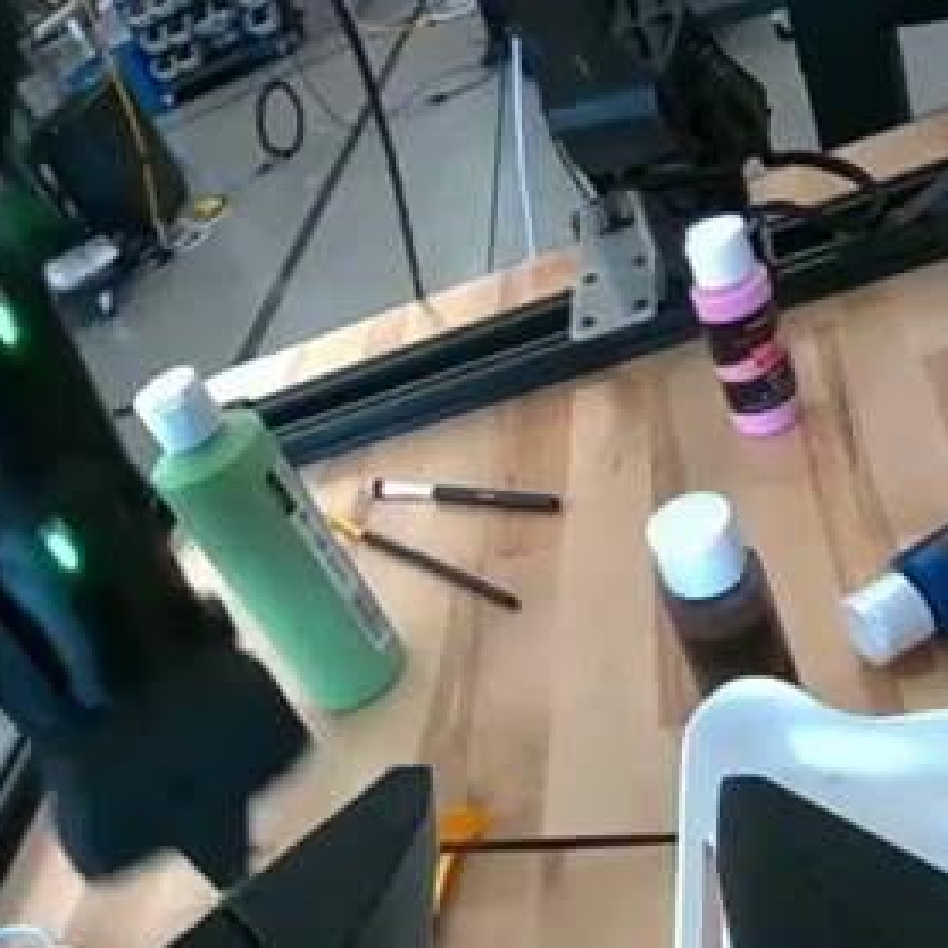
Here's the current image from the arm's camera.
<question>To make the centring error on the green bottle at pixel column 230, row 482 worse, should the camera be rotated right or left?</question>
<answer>right</answer>
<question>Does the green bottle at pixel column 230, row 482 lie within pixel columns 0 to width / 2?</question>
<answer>yes</answer>
